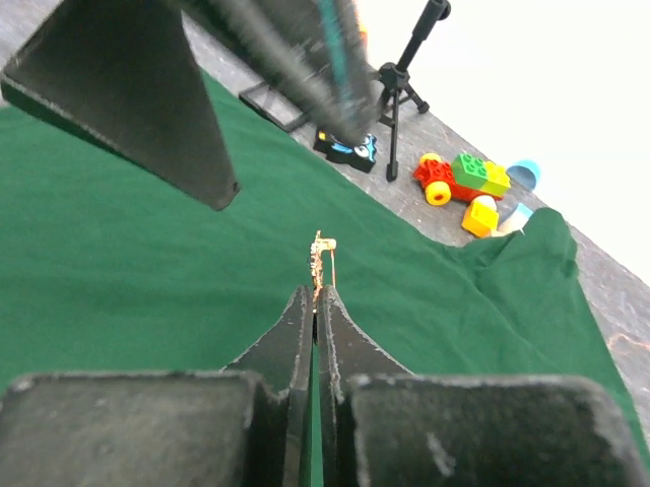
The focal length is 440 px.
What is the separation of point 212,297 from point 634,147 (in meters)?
0.545

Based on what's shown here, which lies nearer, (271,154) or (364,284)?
(364,284)

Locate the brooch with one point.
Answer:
(317, 252)

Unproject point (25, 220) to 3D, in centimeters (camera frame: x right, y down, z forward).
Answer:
(-21.1, -1.6, 30.6)

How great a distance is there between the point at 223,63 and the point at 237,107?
8.4 cm

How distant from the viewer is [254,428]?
0.123ft

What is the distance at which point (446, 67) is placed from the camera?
62.9 centimetres

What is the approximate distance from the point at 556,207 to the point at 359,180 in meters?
0.323

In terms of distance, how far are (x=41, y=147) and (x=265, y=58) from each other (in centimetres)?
34.7

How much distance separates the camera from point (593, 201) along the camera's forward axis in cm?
60.3

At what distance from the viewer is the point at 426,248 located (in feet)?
1.460

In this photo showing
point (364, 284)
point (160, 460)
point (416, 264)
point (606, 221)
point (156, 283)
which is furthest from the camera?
point (606, 221)

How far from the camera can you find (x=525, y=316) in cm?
42.9

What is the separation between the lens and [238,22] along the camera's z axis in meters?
0.075

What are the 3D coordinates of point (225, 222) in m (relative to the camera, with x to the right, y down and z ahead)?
(-0.084, -0.018, 0.373)

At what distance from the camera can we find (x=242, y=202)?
0.393m

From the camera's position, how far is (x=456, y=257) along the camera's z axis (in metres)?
0.445
